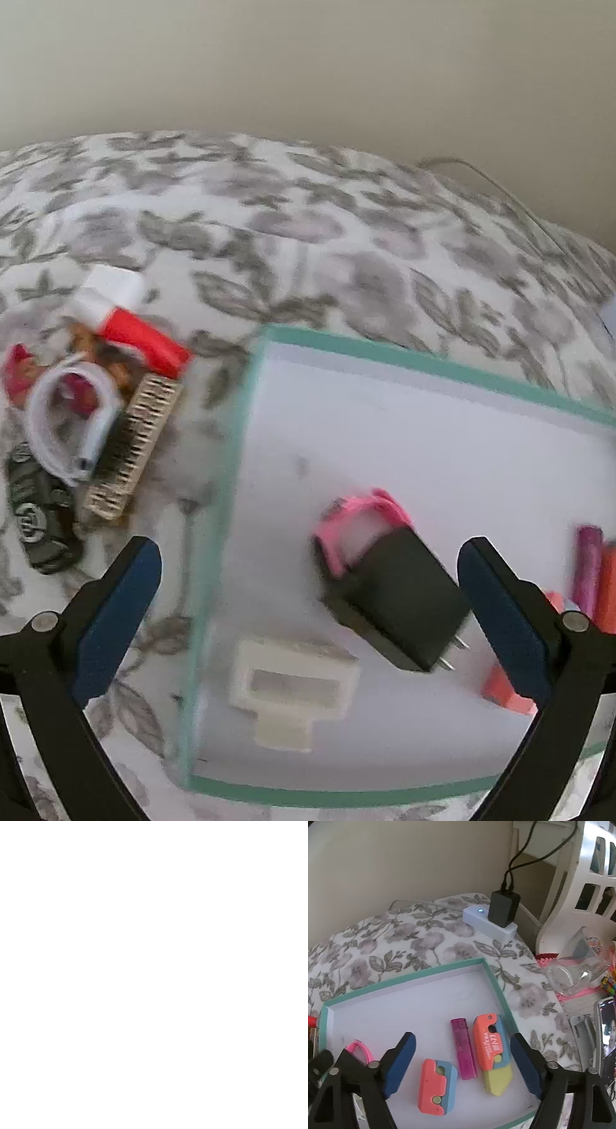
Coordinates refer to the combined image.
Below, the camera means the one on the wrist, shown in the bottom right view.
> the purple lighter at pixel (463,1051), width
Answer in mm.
21 mm.
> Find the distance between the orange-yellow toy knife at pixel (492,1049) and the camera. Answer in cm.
16.8 cm.
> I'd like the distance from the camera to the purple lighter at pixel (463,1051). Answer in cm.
17.9 cm.
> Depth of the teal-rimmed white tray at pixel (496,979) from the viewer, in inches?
8.1 in.
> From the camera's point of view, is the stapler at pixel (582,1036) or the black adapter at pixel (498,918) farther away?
The black adapter.
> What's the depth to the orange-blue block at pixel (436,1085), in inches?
5.8 in.
